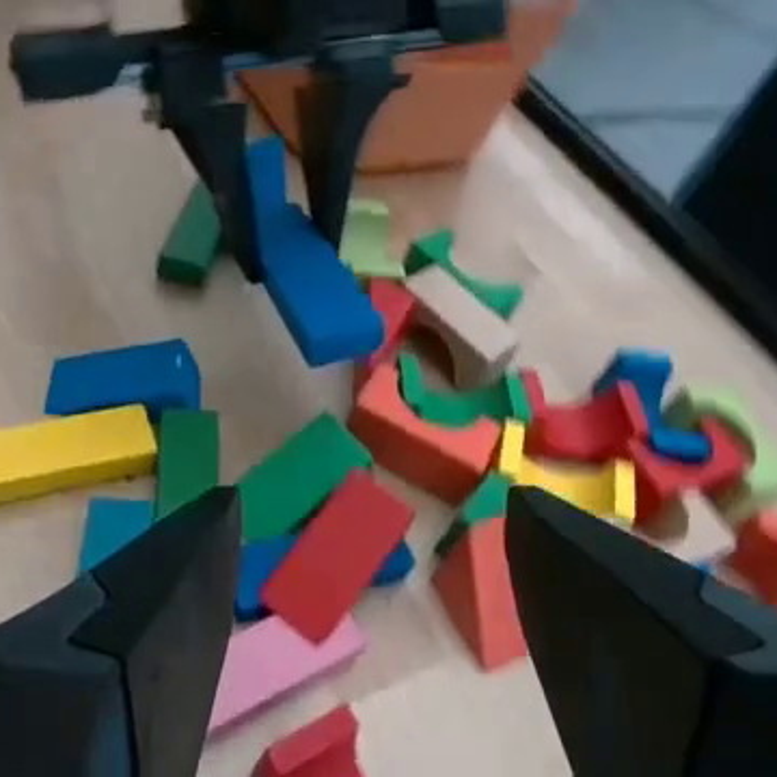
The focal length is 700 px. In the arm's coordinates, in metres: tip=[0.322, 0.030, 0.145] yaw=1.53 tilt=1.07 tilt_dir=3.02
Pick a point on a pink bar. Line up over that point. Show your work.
Pink bar: at (275, 659)
Where the gripper would land: (275, 733)
Gap right in the picture ≈ 0.001 m
Gap up in the picture ≈ 0.028 m
Picture right, in the arm's axes = (cos(yaw), sin(yaw)) = (cos(1.53), sin(1.53)) = (0.041, 0.999)
Picture up, in the arm's axes = (-sin(yaw), cos(yaw)) = (-0.999, 0.041)
Move = gap right × picture right + gap up × picture up = 0.001 × (0.041, 0.999) + 0.028 × (-0.999, 0.041) = (-0.028, 0.002) m
Target = tip + move = (0.322, 0.030) + (-0.028, 0.002) = (0.294, 0.032) m
Distance to move = √((-0.028)² + 0.002²) = 0.028 m
Already lined up (within 0.02 m)? 0.028 ≥ 0.02, so no
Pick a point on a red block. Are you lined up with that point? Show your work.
Red block: at (352, 536)
Where the gripper would land: (275, 733)
Gap right in the picture ≈ 0.026 m
Gap up in the picture ≈ 0.069 m
Picture right, in the arm's axes = (cos(yaw), sin(yaw)) = (cos(1.53), sin(1.53)) = (0.041, 0.999)
Picture up, in the arm's axes = (-sin(yaw), cos(yaw)) = (-0.999, 0.041)
Move = gap right × picture right + gap up × picture up = 0.026 × (0.041, 0.999) + 0.069 × (-0.999, 0.041) = (-0.068, 0.029) m
Target = tip + move = (0.322, 0.030) + (-0.068, 0.029) = (0.254, 0.059) m
Distance to move = √((-0.068)² + 0.029²) = 0.074 m
Lined up (within 0.02 m)? 0.074 ≥ 0.02, so no
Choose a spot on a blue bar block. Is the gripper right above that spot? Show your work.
Blue bar block: at (145, 374)
Where the gripper would land: (275, 733)
Gap right in the picture ≈ -0.060 m
Gap up in the picture ≈ 0.140 m
Picture right, in the arm's axes = (cos(yaw), sin(yaw)) = (cos(1.53), sin(1.53)) = (0.041, 0.999)
Picture up, in the arm's axes = (-sin(yaw), cos(yaw)) = (-0.999, 0.041)
Move = gap right × picture right + gap up × picture up = -0.060 × (0.041, 0.999) + 0.140 × (-0.999, 0.041) = (-0.142, -0.054) m
Target = tip + move = (0.322, 0.030) + (-0.142, -0.054) = (0.180, -0.024) m
Distance to move = √((-0.142)² + (-0.054)²) = 0.152 m
Lined up (within 0.02 m)? 0.152 ≥ 0.02, so no
